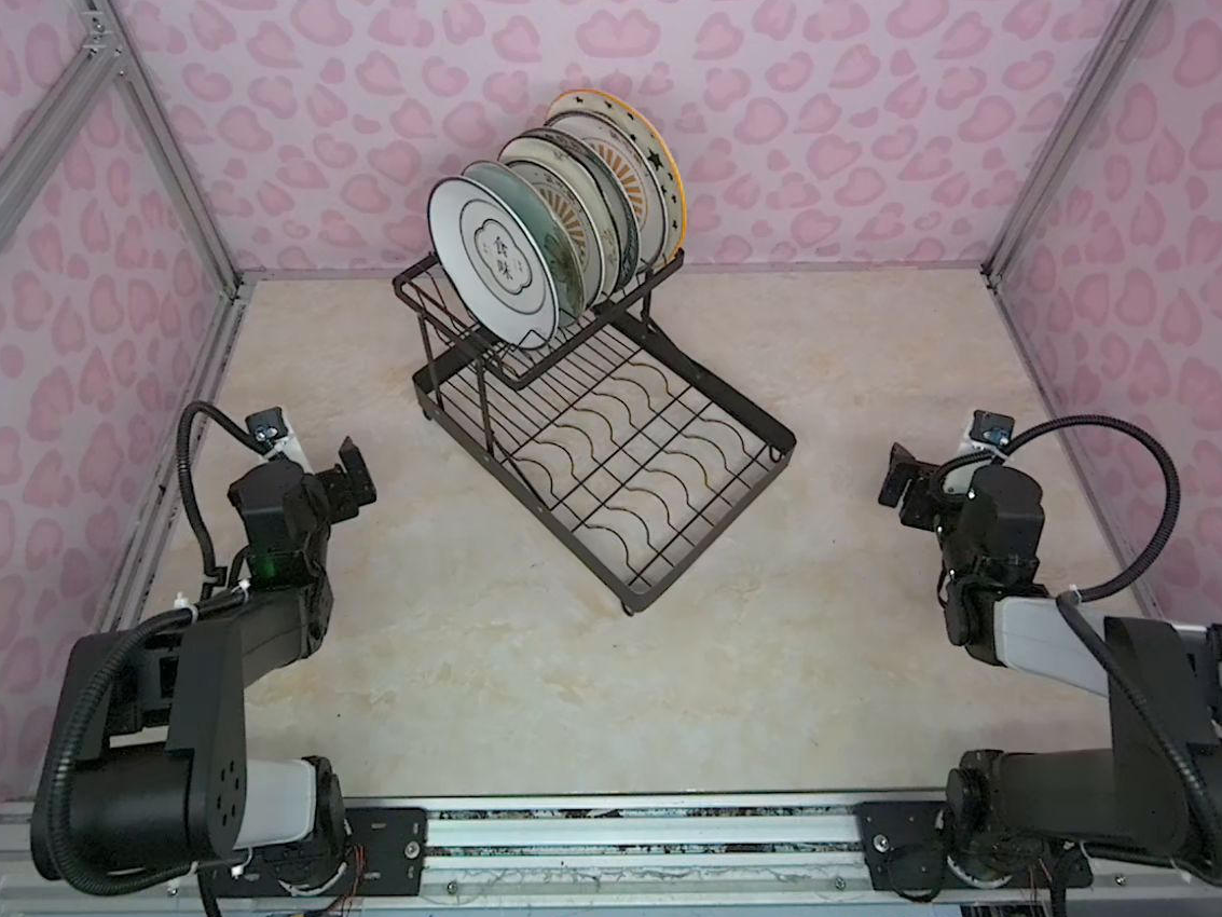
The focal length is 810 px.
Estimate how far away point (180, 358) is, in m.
1.156
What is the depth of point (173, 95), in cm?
103.2
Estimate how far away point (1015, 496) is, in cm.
70.5
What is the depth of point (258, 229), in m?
1.204
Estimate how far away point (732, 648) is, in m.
0.871
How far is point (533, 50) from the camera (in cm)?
100.0
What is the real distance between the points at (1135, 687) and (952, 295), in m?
0.825
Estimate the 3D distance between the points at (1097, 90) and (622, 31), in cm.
59.4
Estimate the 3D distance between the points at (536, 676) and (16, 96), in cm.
80.2
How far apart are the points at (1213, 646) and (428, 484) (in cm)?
76.1
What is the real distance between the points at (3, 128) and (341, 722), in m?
0.689
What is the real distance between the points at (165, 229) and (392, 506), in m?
0.512
